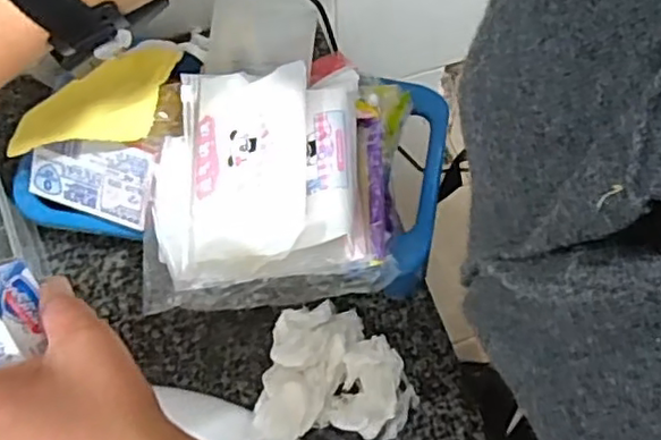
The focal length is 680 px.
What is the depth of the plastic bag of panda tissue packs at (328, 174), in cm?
48.0
